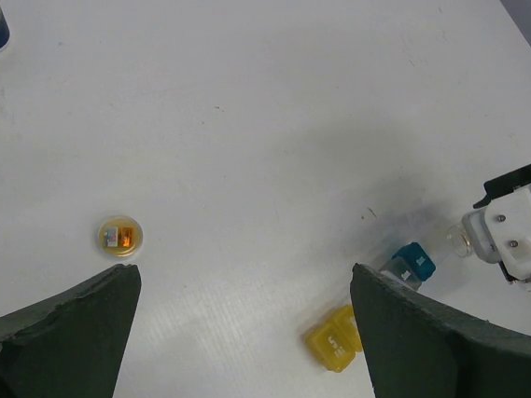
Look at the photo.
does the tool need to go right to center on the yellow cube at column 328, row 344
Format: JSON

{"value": true}

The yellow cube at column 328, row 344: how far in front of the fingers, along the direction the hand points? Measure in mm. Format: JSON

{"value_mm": 53}

